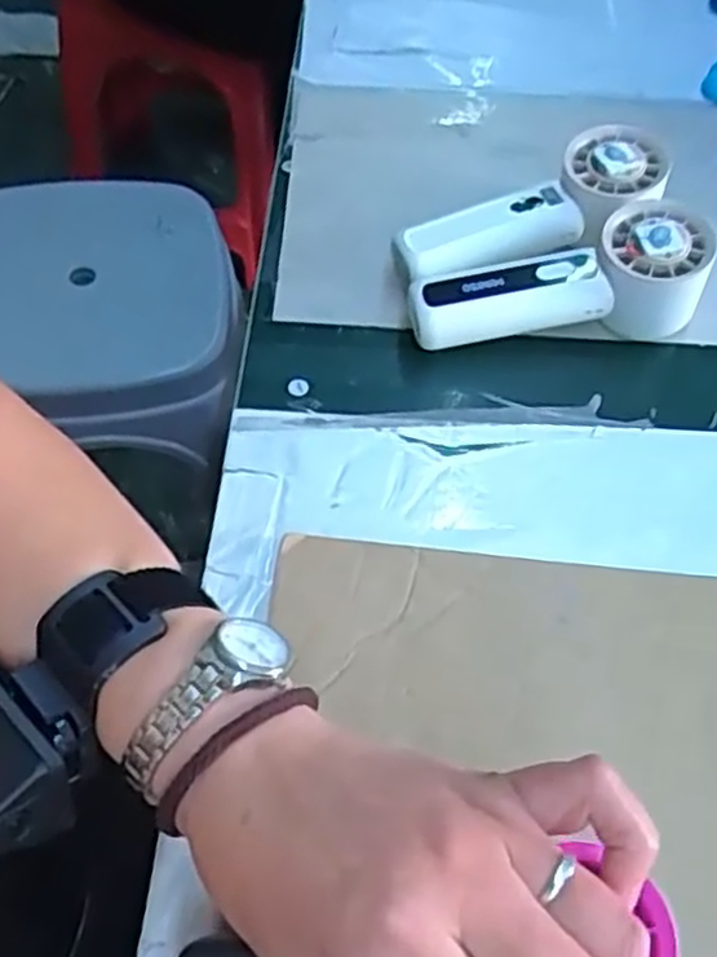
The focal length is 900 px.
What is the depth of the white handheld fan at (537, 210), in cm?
49.7
